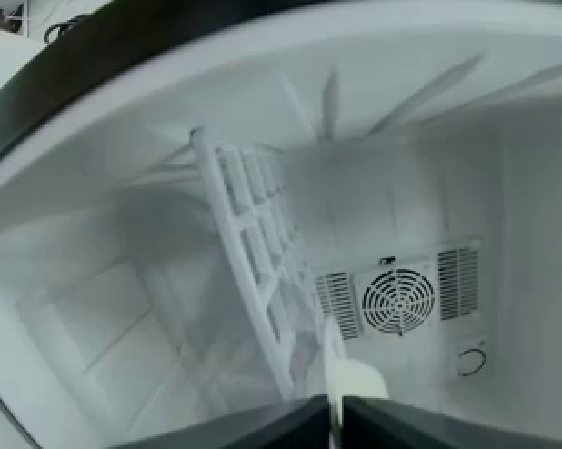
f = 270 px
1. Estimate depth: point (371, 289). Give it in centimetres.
26.9 cm
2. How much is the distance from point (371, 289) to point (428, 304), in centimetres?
6.8 cm
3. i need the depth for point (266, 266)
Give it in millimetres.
138 mm
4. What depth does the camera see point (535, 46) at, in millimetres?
46 mm
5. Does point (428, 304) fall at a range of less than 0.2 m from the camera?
no
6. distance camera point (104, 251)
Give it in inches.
9.1 in
